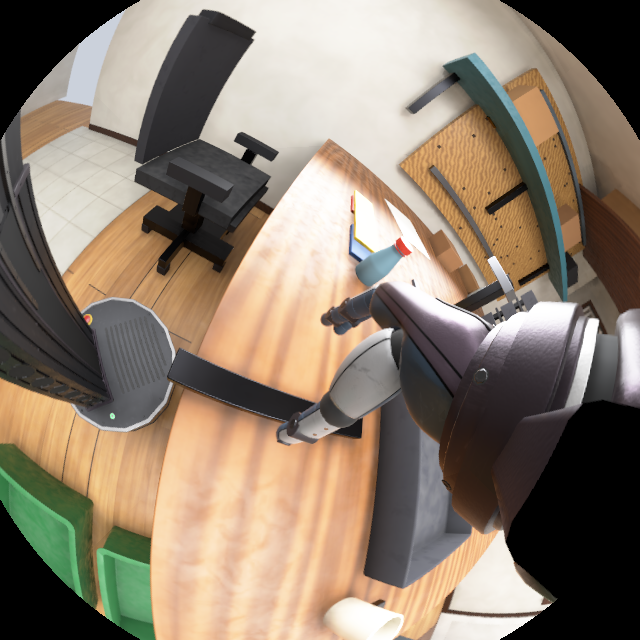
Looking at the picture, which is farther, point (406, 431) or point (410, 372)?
point (406, 431)

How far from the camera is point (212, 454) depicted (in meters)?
0.179

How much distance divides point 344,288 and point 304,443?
295 mm

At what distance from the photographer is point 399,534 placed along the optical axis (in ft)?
0.621

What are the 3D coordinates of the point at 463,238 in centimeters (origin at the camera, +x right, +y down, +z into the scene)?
(126.9, -72.1, 157.7)

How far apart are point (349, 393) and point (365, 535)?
0.337 metres

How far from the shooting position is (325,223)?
0.508m

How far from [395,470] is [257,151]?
144.1 centimetres

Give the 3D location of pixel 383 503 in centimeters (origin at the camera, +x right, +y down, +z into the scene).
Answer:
(9.5, 27.5, 24.2)

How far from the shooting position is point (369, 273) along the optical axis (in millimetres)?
459

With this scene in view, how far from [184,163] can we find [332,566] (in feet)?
3.616

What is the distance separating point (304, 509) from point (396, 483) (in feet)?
0.457

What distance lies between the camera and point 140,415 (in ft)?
1.748

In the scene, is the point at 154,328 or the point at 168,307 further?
the point at 168,307

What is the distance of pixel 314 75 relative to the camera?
0.798 metres

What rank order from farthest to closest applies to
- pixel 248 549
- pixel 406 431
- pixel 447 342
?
pixel 406 431 → pixel 248 549 → pixel 447 342

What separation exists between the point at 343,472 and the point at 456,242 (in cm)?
212.8

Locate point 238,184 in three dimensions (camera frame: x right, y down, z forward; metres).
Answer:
(-0.396, -0.659, 0.885)

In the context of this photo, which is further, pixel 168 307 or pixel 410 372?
pixel 168 307

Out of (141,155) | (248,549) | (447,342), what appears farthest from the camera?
(141,155)

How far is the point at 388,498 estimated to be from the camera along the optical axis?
24.1cm

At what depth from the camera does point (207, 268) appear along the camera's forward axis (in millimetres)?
1210

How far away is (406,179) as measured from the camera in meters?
1.361
